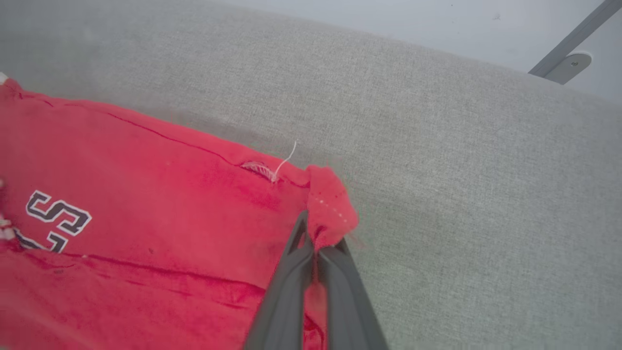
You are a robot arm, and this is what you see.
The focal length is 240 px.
Need to know if the point at column 437, row 329 is further from the camera than the point at column 230, row 129. (yes/no)
no
Could you work out the distance between the point at column 522, row 274 and the point at column 356, row 192? Measure in cm.
14.3 cm
i need the depth for the point at column 176, row 295
Measure in cm.
17.0 cm
Along the viewing direction, how far away is the point at column 356, row 192? Measure in cm.
20.0 cm
please estimate depth for the point at column 522, row 274
Measure in cm.
18.1 cm
